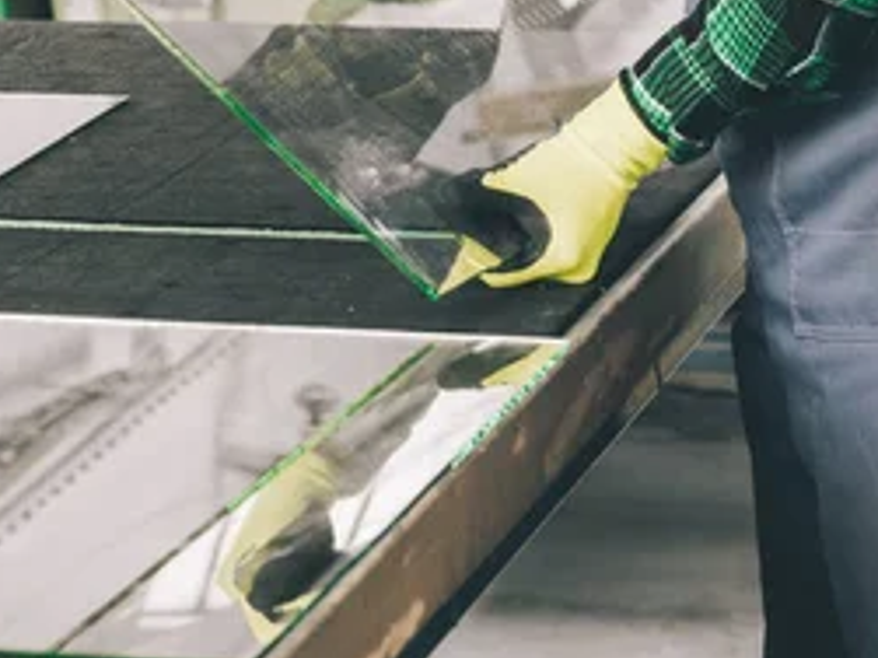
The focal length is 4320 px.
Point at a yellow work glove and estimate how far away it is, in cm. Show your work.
Position in the image: (554, 201)
Endpoints: (442, 292), (645, 127)
Size in pixels = √((645 - 442)² + (292 - 127)²) = 262 px
Actual size ≈ 21.6 cm
Depth = focal length · actual size / size in pixels = 4320 · 21.6 / 262 = 356.2 cm
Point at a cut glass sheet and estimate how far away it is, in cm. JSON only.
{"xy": [33, 495], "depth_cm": 311.3}
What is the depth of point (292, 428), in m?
3.234
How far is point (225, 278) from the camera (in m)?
3.583
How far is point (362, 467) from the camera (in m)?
3.172
